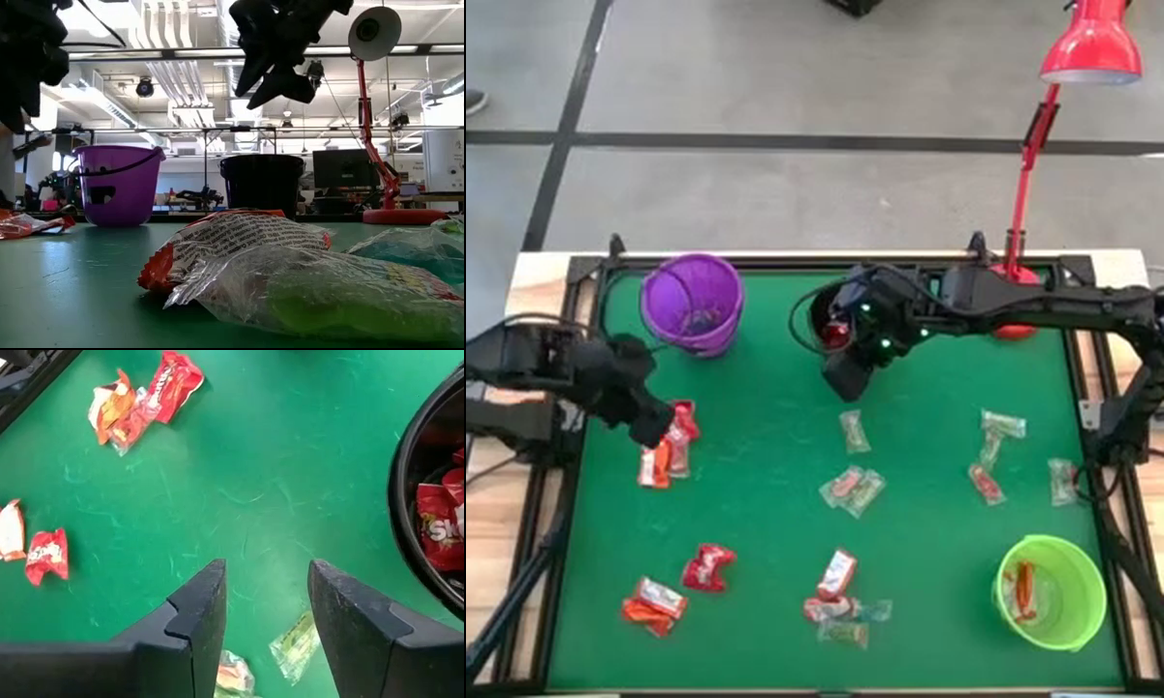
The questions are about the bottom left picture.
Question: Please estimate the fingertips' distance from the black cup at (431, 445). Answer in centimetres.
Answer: 17.0 cm

